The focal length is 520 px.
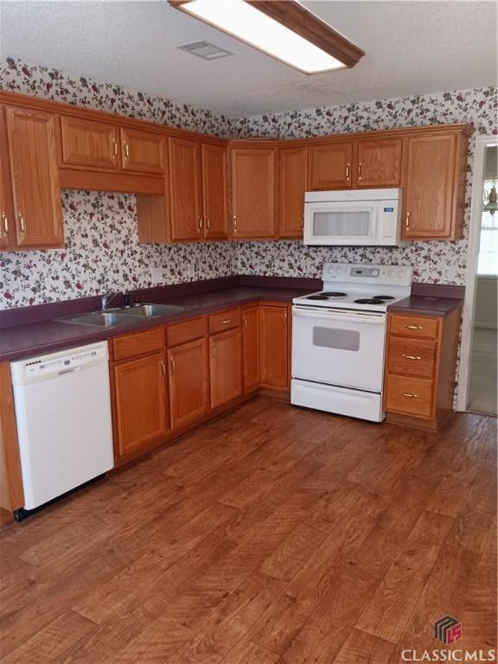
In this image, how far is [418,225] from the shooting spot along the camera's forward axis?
3.91m

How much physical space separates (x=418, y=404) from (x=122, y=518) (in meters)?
2.21

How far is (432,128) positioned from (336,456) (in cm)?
241

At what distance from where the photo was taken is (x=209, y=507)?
285 cm

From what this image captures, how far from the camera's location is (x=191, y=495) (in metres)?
2.97

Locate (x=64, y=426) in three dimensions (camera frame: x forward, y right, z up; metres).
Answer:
(2.79, -0.98, -0.50)

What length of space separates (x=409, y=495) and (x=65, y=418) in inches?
76.3

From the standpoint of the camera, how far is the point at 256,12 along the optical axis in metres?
2.22

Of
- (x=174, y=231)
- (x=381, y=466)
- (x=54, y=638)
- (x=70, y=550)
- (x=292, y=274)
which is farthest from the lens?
(x=292, y=274)

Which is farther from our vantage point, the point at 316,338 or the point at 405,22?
the point at 316,338

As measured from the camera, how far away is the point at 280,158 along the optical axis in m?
4.48

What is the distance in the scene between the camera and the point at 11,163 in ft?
8.96

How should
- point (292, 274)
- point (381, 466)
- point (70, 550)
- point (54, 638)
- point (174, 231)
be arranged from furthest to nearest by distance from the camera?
point (292, 274) → point (174, 231) → point (381, 466) → point (70, 550) → point (54, 638)

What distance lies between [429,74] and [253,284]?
2366 millimetres

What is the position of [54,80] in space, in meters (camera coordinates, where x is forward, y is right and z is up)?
(3.34, -1.24, 1.60)

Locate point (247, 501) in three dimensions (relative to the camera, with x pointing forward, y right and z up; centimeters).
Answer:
(290, -1, -94)

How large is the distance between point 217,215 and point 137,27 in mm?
1837

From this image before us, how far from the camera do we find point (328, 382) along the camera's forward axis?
4.13 metres

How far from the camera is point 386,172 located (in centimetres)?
399

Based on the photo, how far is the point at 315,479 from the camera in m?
3.15

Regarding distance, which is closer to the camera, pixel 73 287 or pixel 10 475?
pixel 10 475

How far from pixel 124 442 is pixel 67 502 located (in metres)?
0.48
